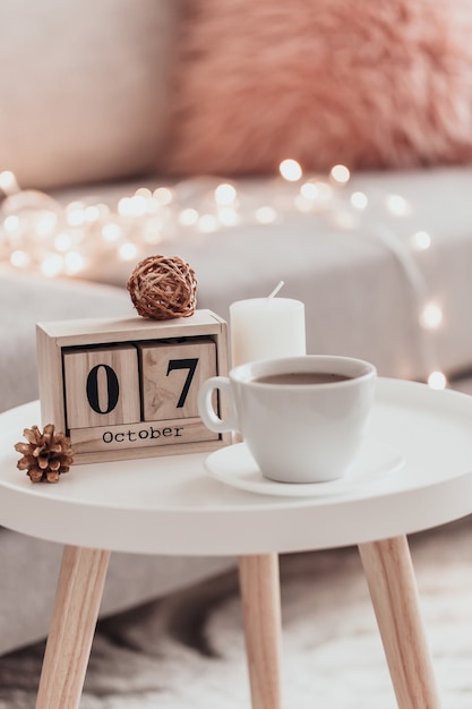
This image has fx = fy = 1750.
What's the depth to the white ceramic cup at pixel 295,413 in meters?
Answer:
The camera is 1.30 m from the white ceramic cup at pixel 295,413.
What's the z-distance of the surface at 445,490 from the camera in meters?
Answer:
Somewhere near 1.30 m.
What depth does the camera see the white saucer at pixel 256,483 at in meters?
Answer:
Around 1.32 m.
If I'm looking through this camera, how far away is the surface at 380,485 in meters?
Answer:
Depth: 1.31 m.
